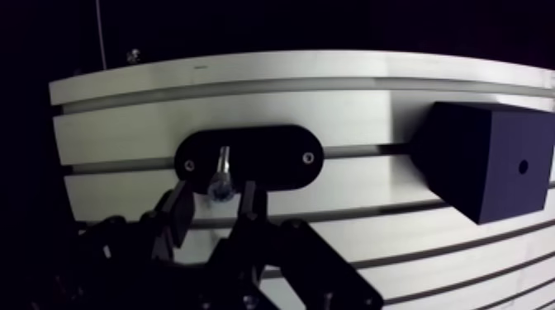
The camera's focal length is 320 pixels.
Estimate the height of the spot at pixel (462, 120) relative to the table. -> It's 1.7in up.
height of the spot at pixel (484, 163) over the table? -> It's 2.7in up.
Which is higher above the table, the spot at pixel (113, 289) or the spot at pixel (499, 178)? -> It's the spot at pixel (113, 289).
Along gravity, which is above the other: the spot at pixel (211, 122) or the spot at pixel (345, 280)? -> The spot at pixel (345, 280) is higher.
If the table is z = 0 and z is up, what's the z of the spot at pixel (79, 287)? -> Its height is 5.4in.
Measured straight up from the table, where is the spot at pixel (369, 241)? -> Its height is 0.0in.
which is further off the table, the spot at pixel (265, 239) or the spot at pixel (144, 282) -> The spot at pixel (144, 282) is higher.
